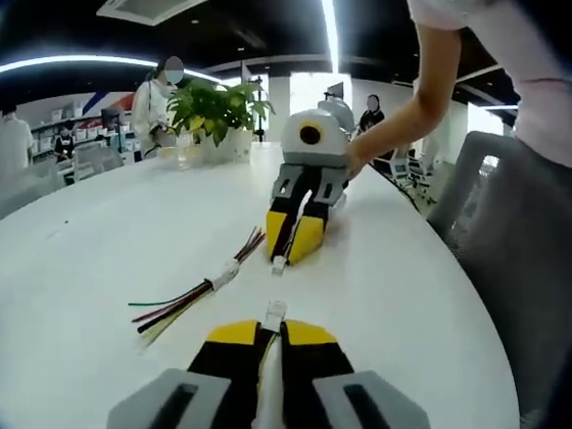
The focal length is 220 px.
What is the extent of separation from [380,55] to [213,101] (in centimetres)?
467.0

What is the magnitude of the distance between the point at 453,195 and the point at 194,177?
0.57 m

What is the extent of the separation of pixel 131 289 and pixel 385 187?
1.683 feet

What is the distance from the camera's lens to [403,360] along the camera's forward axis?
3.66 inches

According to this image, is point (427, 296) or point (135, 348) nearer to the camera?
point (135, 348)

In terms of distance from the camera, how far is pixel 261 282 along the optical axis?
165 mm

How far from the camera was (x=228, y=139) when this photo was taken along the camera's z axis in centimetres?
68.6

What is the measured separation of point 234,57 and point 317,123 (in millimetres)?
5317

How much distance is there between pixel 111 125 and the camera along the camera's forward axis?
2754mm

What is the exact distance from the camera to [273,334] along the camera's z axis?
11.0cm

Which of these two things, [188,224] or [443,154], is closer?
[188,224]

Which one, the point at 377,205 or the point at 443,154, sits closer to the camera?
the point at 377,205

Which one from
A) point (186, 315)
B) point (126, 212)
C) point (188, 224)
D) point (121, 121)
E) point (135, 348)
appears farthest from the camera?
point (121, 121)

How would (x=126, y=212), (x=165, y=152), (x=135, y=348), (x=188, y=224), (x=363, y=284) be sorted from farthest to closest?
1. (x=165, y=152)
2. (x=126, y=212)
3. (x=188, y=224)
4. (x=363, y=284)
5. (x=135, y=348)

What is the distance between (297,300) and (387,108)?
18.722 feet

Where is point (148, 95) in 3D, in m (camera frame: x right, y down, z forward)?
(-0.934, -0.838, 1.096)

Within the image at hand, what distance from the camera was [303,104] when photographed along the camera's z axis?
4960 mm

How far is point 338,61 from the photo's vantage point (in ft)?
13.02

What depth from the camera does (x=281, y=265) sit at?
0.595 ft

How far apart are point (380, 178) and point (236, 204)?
431 millimetres

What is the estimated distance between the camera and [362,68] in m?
4.17

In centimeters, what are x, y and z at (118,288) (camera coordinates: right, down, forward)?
(-14.3, 6.3, 13.6)

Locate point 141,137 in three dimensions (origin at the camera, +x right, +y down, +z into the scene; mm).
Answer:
(-981, -541, 1165)
